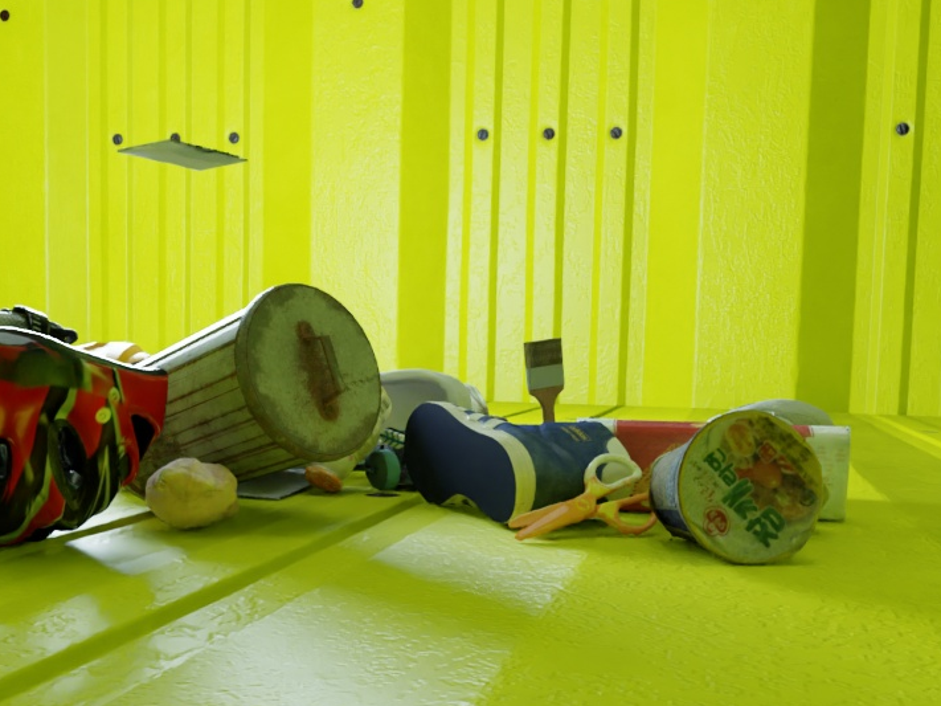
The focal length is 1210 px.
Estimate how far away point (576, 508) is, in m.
0.87
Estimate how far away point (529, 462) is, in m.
0.95
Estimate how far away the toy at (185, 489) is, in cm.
87.0
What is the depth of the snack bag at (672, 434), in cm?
100.5
